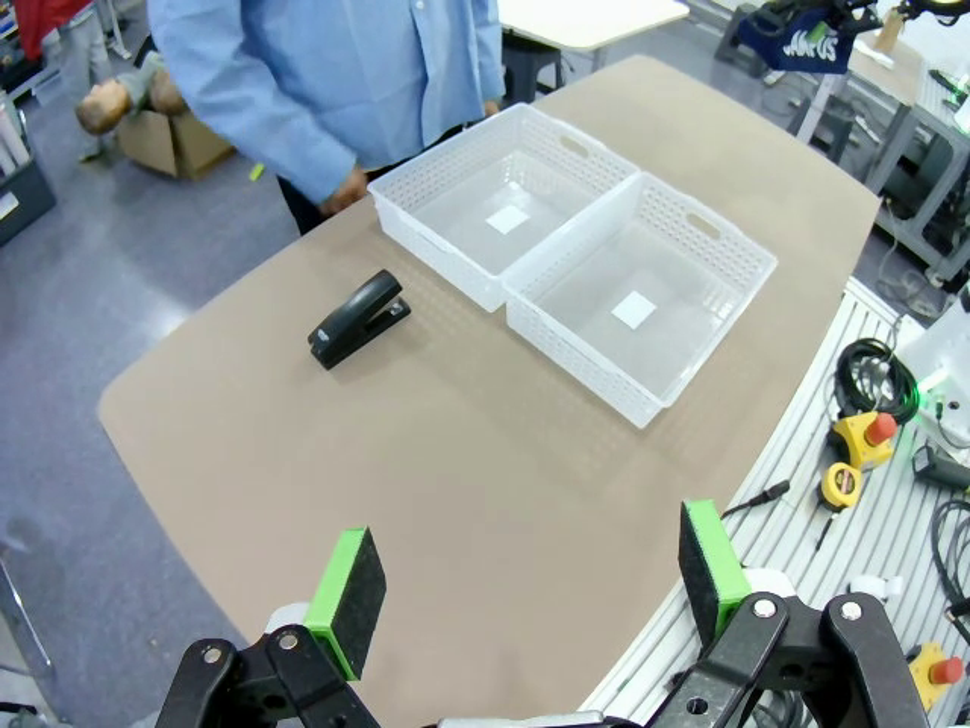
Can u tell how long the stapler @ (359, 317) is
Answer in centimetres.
That's around 11.6 cm.
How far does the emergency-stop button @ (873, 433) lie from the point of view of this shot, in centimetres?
That's 64.3 cm.
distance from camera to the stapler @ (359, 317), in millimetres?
It's roughly 561 mm from the lens.
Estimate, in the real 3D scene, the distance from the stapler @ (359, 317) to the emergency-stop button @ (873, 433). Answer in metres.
0.699 m
